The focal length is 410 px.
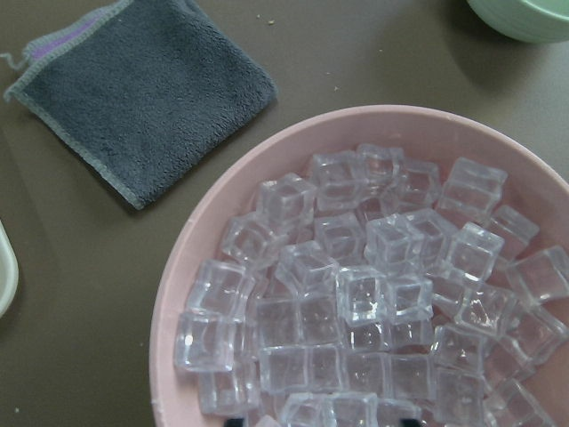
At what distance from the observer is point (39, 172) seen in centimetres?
26.0

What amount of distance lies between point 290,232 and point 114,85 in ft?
0.516

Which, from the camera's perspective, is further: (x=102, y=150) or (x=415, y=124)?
(x=102, y=150)

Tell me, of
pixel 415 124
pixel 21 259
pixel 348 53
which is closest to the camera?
pixel 415 124

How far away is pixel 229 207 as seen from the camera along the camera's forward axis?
18.5 cm

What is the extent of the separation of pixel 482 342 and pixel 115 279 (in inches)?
8.21

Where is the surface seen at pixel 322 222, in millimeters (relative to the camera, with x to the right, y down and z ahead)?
(19, 5, 209)

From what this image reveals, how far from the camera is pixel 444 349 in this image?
0.207 m

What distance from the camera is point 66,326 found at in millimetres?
243

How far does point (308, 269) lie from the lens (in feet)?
0.672

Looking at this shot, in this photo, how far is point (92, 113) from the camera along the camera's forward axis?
260 millimetres

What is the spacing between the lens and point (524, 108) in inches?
11.75

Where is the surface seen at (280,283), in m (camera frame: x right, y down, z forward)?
(-0.003, 0.036, 0.206)

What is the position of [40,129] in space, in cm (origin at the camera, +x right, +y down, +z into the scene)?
(-15.9, -5.3, 26.5)

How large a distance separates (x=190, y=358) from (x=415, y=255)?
0.374 feet

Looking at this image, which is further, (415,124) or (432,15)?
(432,15)

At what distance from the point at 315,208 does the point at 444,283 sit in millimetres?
74

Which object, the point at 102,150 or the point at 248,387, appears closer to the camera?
the point at 248,387

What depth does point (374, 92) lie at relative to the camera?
29.1cm

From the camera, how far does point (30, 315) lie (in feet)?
0.795

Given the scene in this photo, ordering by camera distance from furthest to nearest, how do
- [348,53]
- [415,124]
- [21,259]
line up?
1. [348,53]
2. [21,259]
3. [415,124]

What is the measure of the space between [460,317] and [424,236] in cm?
4.7
